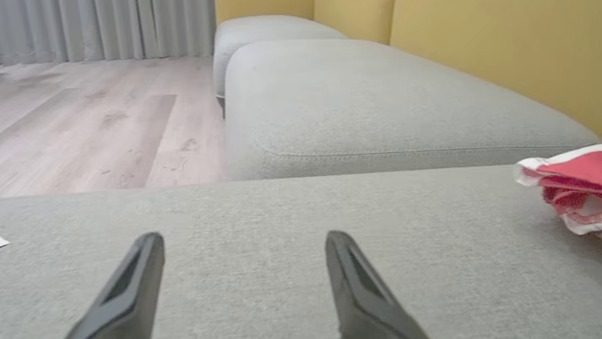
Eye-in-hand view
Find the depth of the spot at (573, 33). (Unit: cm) 81.6
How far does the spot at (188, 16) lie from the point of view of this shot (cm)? 341.1
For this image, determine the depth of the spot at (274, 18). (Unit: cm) 250.4
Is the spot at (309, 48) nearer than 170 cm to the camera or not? yes
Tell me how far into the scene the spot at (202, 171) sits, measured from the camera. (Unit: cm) 133.0
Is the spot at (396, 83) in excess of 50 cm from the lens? yes
